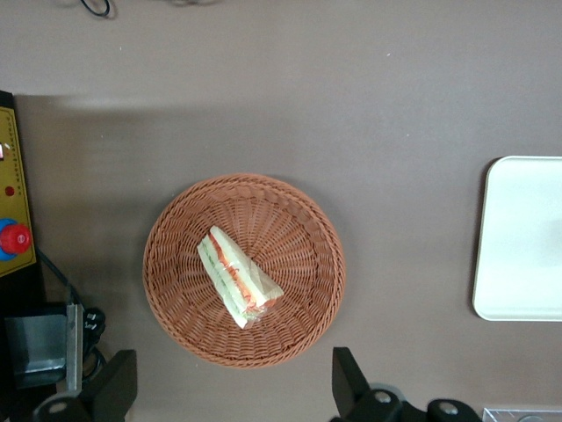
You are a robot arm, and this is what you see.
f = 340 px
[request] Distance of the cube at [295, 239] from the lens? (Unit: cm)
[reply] not in the image
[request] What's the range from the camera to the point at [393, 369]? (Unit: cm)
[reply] 57.7
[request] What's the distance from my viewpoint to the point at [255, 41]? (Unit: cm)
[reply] 49.2
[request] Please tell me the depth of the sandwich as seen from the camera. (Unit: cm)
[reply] 44.6
